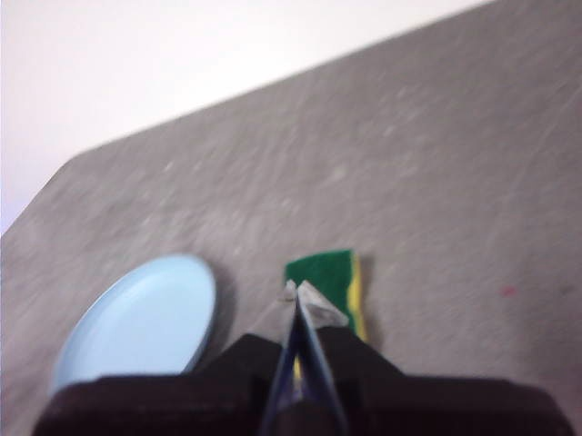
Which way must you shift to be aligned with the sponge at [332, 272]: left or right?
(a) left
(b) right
(b) right
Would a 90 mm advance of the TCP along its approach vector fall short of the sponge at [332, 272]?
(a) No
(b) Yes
(b) Yes
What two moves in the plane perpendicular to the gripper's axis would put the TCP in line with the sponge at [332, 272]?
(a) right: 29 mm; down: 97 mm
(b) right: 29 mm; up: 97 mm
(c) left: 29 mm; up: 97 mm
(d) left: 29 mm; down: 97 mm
(a) right: 29 mm; down: 97 mm
